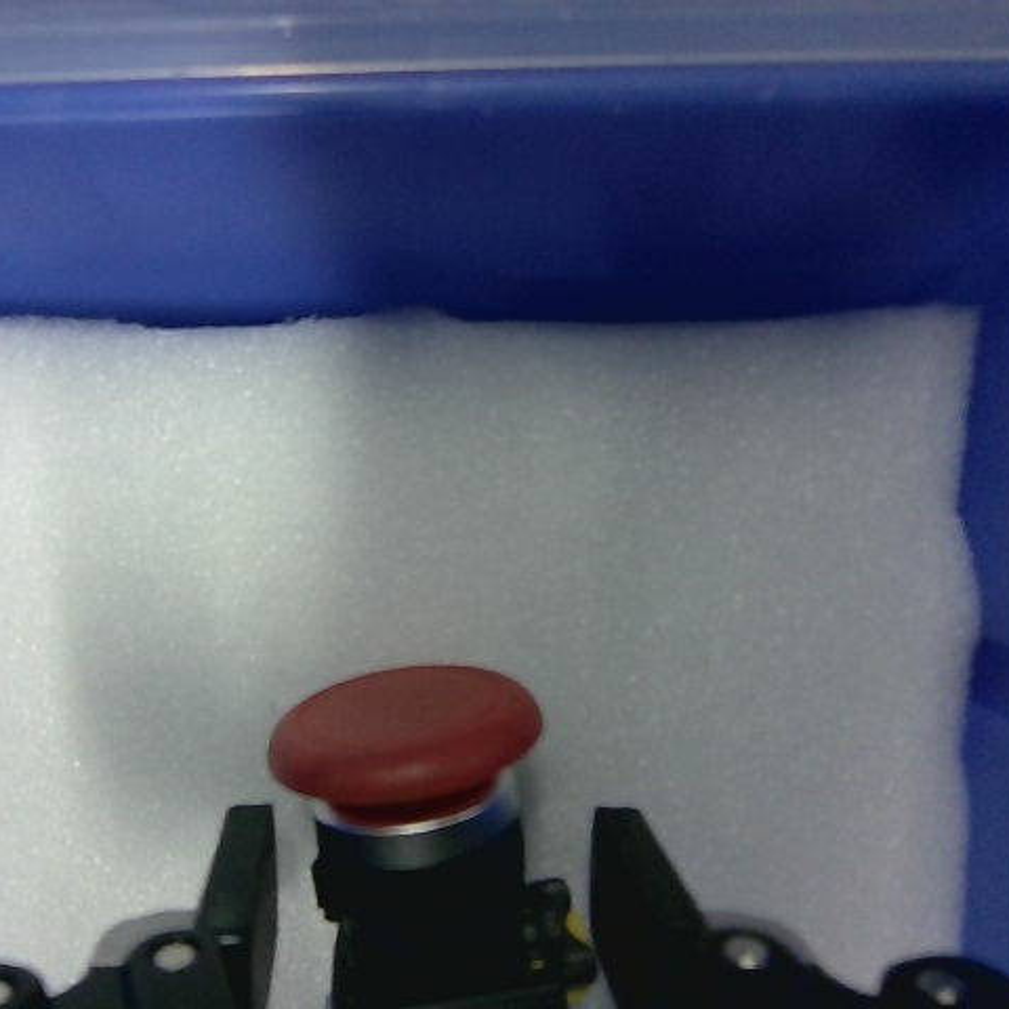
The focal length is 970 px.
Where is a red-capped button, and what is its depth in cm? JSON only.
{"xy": [410, 745], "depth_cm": 12.7}
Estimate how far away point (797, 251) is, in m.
0.14
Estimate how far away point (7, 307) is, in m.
0.15
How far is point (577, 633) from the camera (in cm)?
15.5
